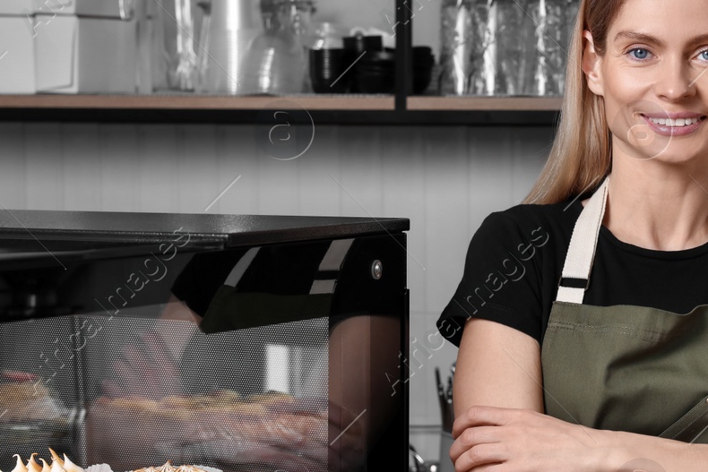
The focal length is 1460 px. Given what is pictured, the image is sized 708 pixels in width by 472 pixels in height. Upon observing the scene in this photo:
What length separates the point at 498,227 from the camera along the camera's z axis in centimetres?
158

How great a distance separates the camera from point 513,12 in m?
2.53

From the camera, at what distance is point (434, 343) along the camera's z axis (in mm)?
2907

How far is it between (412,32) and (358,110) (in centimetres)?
32

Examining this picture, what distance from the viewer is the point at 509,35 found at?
2.54 meters

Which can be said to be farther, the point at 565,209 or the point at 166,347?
the point at 565,209

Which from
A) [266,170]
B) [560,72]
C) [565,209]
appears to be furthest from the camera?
[266,170]

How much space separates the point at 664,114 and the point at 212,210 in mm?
1684

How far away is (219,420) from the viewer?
1190mm

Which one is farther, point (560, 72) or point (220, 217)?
point (560, 72)

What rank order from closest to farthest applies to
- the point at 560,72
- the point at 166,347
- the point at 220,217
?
the point at 166,347 → the point at 220,217 → the point at 560,72

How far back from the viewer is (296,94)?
9.07ft

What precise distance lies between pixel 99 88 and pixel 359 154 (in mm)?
520

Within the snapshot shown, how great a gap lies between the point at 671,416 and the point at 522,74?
3.66 feet

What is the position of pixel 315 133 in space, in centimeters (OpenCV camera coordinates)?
(-8, -21, 297)

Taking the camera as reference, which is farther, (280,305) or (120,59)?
(120,59)

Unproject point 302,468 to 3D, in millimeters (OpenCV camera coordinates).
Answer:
(-44, 198, 1239)

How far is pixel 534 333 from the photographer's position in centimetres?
155

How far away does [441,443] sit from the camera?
8.80 feet

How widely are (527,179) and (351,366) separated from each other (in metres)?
1.61

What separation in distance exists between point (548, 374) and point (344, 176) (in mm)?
1473

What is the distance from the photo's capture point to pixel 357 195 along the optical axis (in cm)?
296

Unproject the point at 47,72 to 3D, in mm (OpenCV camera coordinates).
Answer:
(-580, -310, 2844)
